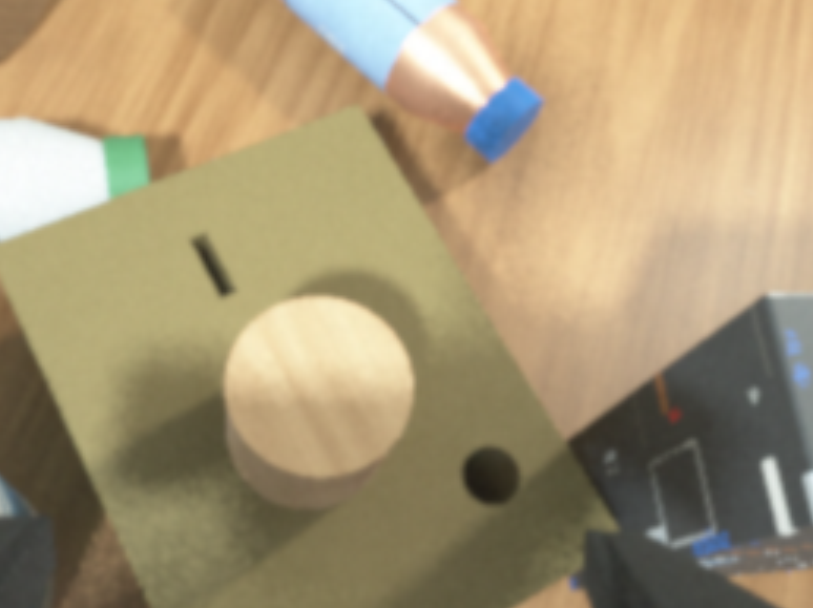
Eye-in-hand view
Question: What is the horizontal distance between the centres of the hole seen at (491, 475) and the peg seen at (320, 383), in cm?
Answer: 5.2 cm

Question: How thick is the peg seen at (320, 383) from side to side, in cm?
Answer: 4.3 cm

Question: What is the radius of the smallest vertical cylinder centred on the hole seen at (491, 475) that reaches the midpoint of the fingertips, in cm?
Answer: 6.3 cm

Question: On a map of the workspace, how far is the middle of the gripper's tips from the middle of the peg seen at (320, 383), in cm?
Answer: 4.3 cm

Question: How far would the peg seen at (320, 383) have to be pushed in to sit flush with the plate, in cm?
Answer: 4.1 cm

